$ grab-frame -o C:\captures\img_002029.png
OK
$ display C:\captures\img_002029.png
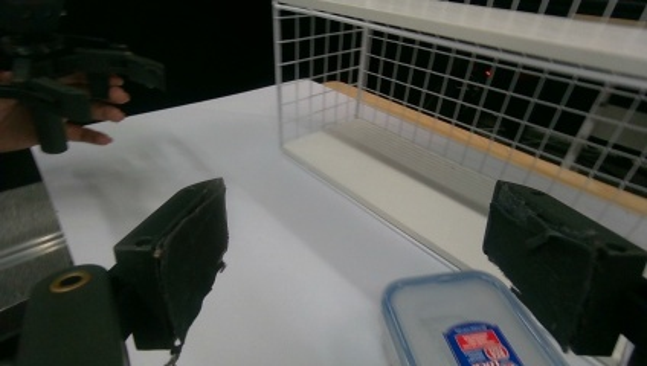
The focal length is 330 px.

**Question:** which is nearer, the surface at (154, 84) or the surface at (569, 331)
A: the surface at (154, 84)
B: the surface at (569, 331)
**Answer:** B

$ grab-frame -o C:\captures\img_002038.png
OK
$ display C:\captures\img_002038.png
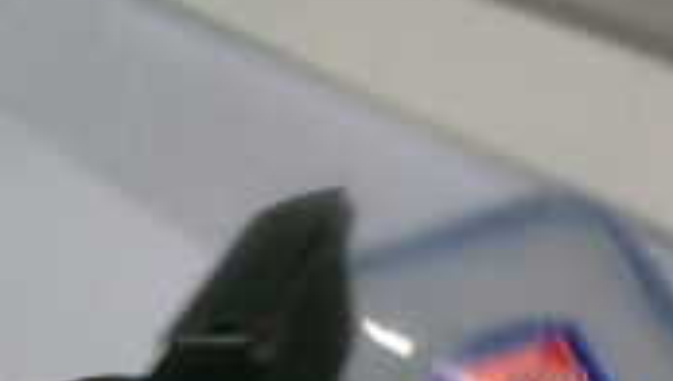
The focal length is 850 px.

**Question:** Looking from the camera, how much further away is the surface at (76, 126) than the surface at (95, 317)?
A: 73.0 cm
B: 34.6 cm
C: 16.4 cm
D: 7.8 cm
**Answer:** D

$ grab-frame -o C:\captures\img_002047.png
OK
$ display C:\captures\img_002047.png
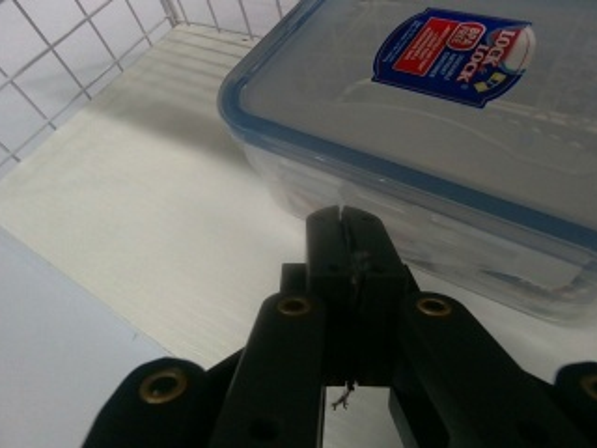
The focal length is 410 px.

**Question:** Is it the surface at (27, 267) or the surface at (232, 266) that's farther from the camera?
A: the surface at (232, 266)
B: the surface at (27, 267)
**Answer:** B

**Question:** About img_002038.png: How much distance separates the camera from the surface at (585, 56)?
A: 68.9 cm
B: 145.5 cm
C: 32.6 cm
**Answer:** C

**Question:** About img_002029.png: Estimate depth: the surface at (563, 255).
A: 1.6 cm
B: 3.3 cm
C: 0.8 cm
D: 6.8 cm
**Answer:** D

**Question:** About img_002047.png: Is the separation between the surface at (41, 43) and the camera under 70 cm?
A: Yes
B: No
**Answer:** A

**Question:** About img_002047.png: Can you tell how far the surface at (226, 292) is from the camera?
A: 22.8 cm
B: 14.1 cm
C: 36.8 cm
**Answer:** B

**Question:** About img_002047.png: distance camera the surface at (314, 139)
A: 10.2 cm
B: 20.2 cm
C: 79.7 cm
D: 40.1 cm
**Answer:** A

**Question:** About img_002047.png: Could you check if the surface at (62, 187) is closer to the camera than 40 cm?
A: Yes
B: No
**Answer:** A

